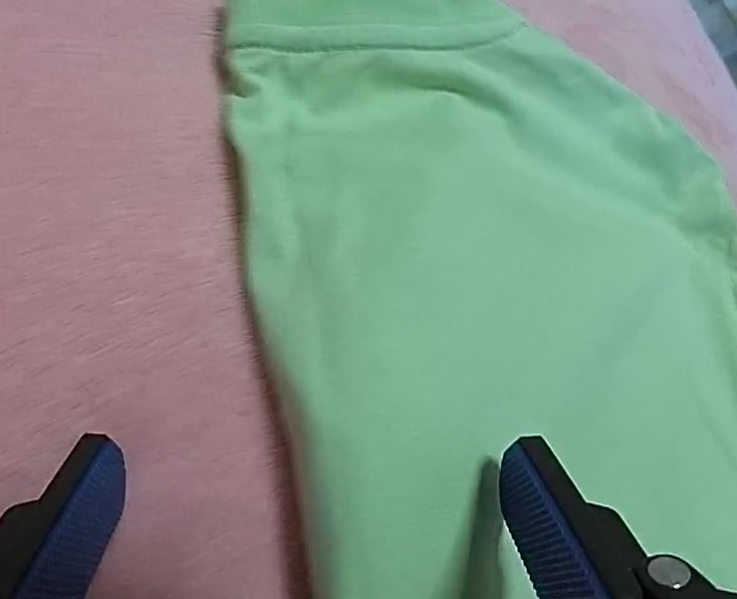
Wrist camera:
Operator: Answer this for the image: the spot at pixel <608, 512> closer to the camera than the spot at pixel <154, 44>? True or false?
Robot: True
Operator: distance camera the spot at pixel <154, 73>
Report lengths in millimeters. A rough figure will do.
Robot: About 122 millimeters
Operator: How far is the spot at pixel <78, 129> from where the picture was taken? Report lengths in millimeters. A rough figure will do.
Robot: About 108 millimeters
